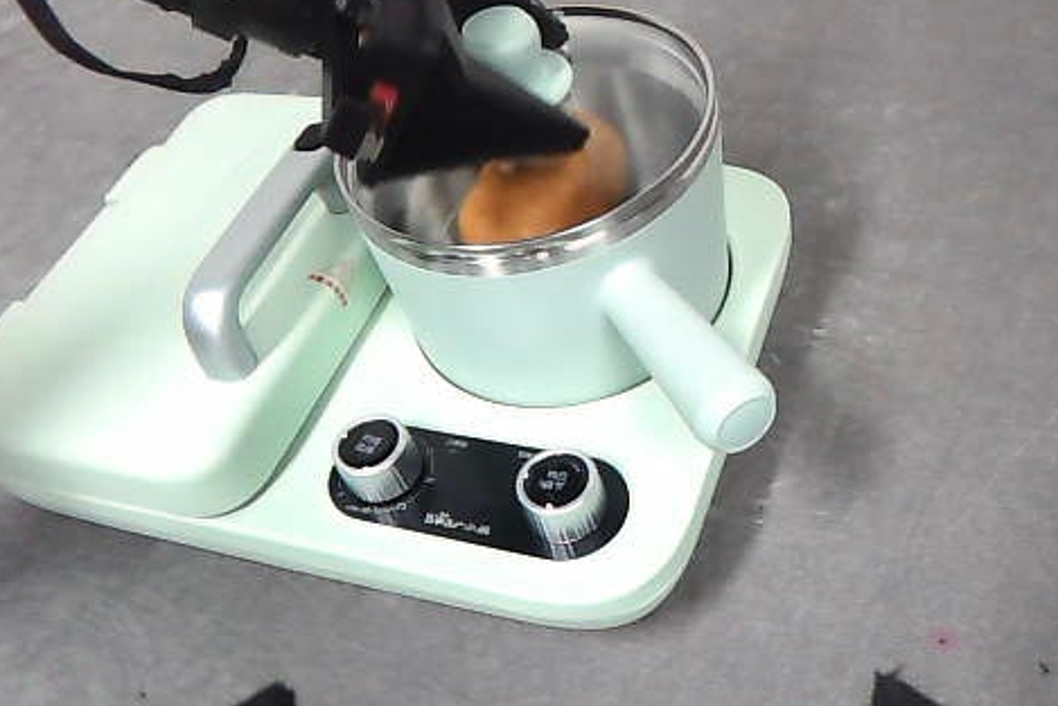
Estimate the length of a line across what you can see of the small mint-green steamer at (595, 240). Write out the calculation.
True size ≈ 14.1 cm
Edges: (387, 280), (724, 216)
Apparent size = √((724 − 387)² + (280 − 216)²) = 343 px
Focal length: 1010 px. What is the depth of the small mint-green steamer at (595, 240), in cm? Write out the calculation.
Depth = focal length × true size / apparent size = 1010 × 14.1 / 343 = 41.5 cm
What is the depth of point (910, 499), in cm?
44.2
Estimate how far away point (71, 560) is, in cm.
51.2
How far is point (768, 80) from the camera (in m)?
0.64
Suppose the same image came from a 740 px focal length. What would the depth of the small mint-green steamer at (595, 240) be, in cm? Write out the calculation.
Depth = focal length × true size / apparent size = 740 × 14.1 / 343 = 30.4 cm
